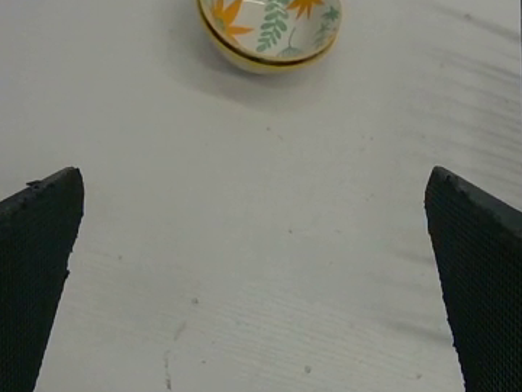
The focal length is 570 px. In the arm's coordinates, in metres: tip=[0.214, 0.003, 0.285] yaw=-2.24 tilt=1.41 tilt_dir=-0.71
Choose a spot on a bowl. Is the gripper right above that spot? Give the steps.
Bowl: at (267, 2)
Going straight down, the gripper lands at: (158, 367)
Gap right in the image ≈ 0.063 m
Gap up in the image ≈ 0.305 m
Image right, in the arm's axes = (cos(yaw), sin(yaw)) = (cos(-2.24), sin(-2.24)) = (-0.620, -0.784)
Image up, in the arm's axes = (-sin(yaw), cos(yaw)) = (0.784, -0.620)
Move = gap right * image right + gap up * image up = 0.063 * (-0.620, -0.784) + 0.305 * (0.784, -0.620) = (0.200, -0.238) m
Target = tip + move = (0.214, 0.003) + (0.200, -0.238) = (0.414, -0.235) m
Length of the move = sqrt(0.200^2 + (-0.238)^2) = 0.311 m
Lined up (within 0.02 m)? 0.311 >= 0.02, so no
